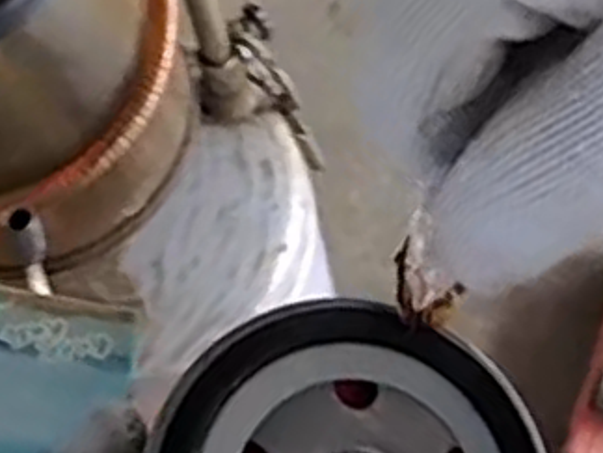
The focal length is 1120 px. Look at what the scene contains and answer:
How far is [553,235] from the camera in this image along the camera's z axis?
0.187m

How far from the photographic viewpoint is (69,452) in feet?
0.728

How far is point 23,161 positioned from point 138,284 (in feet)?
0.738

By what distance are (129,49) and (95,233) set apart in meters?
0.150

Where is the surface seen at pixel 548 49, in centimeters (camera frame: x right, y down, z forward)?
(4.3, -3.1, 19.5)

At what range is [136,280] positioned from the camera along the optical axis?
3.095ft

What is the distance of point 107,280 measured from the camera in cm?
94.7

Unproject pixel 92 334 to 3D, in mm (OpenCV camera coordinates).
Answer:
(-45, 24, 250)

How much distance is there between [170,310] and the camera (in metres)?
0.932

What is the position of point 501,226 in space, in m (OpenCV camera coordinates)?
(0.034, 0.000, 0.191)

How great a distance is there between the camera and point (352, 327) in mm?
210

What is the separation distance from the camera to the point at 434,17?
7.24 inches

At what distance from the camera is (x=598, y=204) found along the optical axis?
0.587 feet

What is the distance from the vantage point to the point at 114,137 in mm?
731
